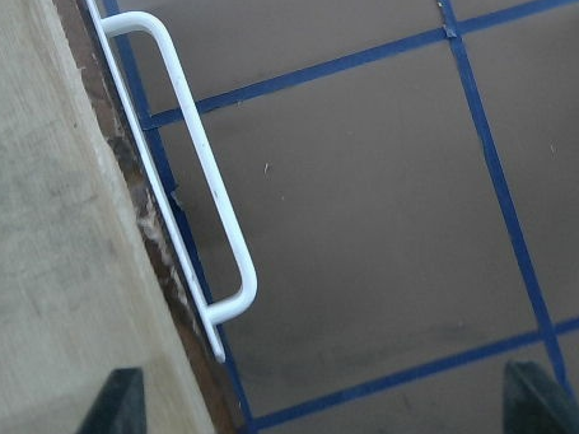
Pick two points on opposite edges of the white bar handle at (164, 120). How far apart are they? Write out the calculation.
Real size: about 16.2 cm
Edge pixels: (125, 13), (235, 316)
Size in pixels = sqrt((235 - 125)^2 + (316 - 13)^2) = 322 px
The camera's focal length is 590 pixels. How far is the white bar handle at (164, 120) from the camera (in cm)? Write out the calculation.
Depth = focal length * real size / size in pixels = 590 * 16.2 / 322 = 29.7 cm
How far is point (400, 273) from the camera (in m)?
0.44
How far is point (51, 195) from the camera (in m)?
0.34
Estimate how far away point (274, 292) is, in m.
0.44
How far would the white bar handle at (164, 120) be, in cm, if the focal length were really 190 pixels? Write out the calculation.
Depth = focal length * real size / size in pixels = 190 * 16.2 / 322 = 9.6 cm
